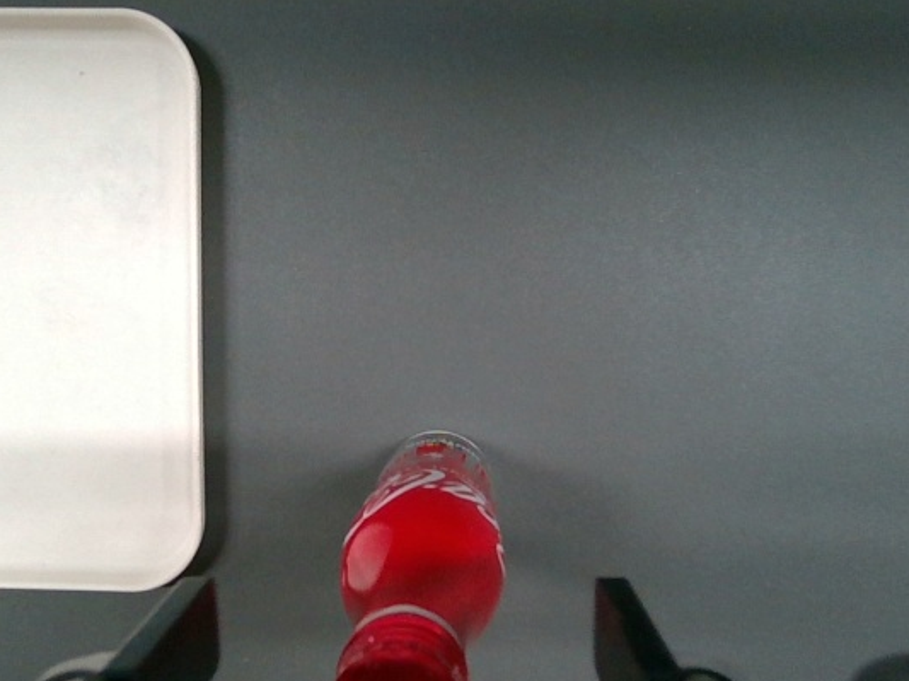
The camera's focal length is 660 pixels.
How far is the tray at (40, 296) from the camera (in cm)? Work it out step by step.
Physical size ~ 27.3 cm
Edges: (45, 9), (45, 589)
Size in pixels = 589 - 9 = 580 px
Distance from the camera = focal length * physical size / size in pixels = 660 * 27.3 / 580 = 31.1 cm
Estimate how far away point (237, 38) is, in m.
0.299
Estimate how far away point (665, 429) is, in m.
0.309
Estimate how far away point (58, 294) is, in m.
0.308
